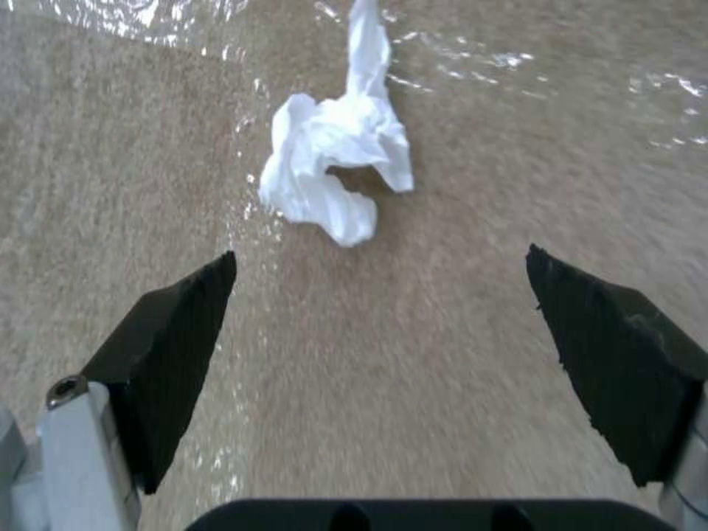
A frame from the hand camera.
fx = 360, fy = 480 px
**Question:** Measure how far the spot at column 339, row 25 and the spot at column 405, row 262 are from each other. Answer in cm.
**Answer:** 12.4 cm.

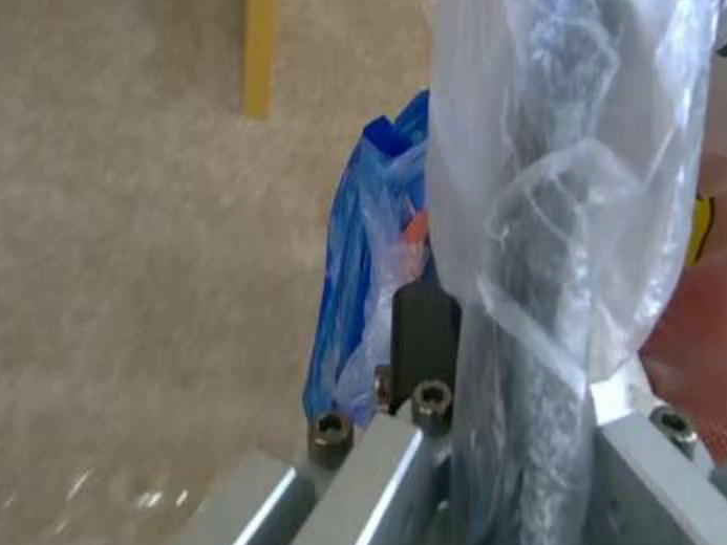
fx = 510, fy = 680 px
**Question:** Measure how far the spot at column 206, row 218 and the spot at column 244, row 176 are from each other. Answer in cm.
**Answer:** 5.3 cm.

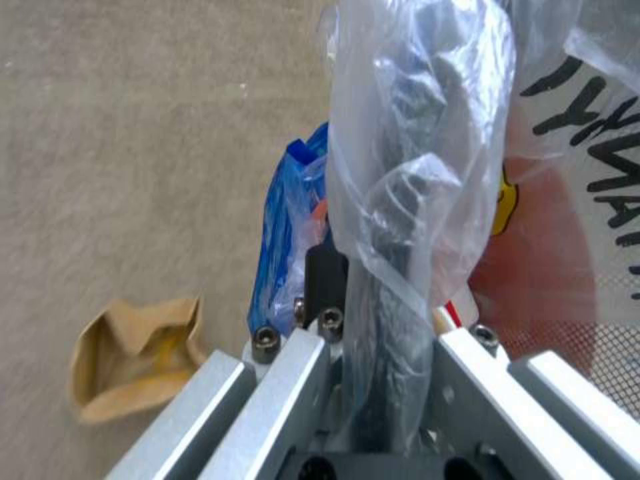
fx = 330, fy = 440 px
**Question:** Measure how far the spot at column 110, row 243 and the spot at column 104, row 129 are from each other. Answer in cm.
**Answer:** 15.3 cm.

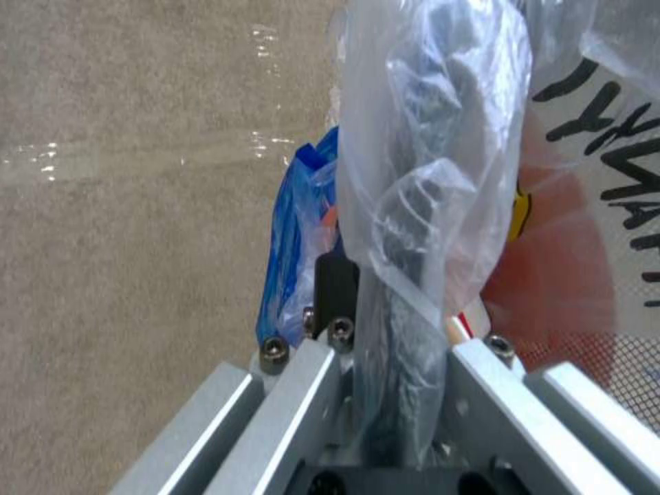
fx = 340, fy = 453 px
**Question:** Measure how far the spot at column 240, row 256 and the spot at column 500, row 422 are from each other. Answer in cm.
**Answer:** 41.8 cm.

